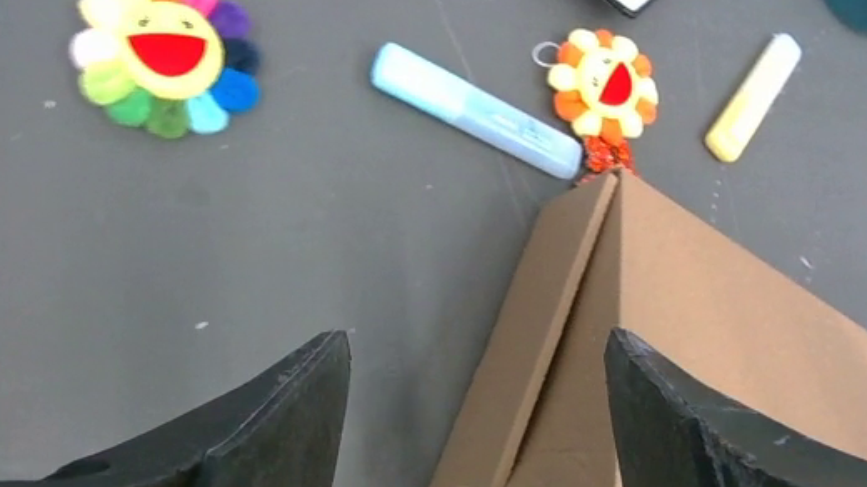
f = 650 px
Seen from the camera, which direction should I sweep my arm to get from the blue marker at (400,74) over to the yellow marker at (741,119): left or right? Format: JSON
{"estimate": "right"}
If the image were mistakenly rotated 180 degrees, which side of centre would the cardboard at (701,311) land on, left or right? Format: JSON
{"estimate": "left"}
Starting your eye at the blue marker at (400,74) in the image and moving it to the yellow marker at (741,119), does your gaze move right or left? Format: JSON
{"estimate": "right"}
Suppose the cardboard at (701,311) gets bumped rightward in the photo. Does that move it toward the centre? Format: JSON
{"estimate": "no"}
